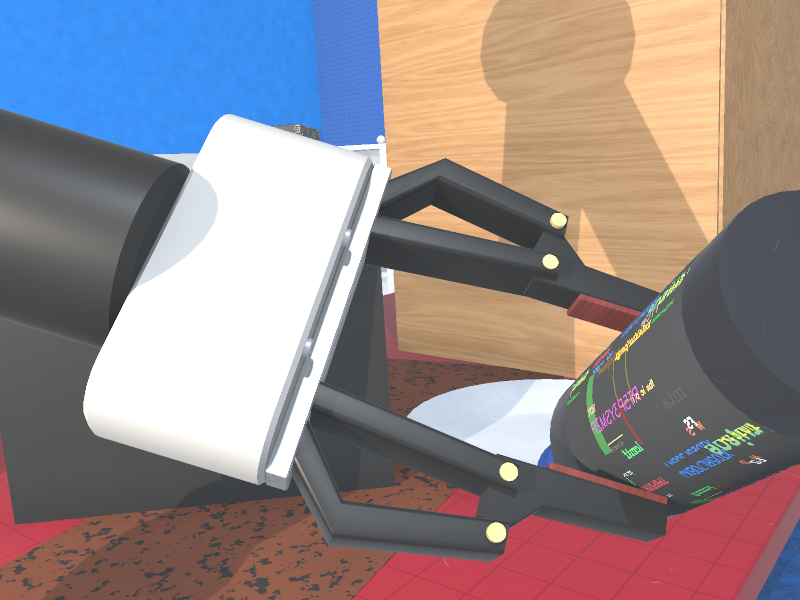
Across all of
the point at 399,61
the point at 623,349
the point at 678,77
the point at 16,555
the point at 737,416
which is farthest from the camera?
the point at 399,61

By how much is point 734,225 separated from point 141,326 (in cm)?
13.3

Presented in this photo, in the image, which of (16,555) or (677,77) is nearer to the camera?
(16,555)

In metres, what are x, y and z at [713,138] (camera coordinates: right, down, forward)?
(0.307, -0.158, 0.744)

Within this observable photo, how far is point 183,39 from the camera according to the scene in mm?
4114

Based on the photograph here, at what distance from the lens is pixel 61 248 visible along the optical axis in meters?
0.182

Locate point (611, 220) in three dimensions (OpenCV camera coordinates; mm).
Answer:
(231, -87, 830)

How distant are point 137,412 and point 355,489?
464 mm

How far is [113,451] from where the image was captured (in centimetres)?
59.5

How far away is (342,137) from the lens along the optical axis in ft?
15.176

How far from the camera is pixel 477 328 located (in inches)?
38.53

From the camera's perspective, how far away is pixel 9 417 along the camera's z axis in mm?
582

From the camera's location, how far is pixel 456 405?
77.0cm

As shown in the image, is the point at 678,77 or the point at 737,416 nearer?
the point at 737,416

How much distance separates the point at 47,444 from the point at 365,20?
13.383 ft

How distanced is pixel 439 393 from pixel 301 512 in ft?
1.015

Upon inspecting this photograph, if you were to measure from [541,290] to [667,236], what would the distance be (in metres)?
0.621

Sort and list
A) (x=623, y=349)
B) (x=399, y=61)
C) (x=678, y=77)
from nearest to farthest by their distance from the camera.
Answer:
(x=623, y=349)
(x=678, y=77)
(x=399, y=61)

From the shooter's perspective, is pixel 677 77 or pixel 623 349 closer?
pixel 623 349

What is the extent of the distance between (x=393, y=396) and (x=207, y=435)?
694mm

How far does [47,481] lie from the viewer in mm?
593

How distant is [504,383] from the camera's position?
81.1 centimetres

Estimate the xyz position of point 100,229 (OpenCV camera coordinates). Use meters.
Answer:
(-0.072, -0.017, 0.182)
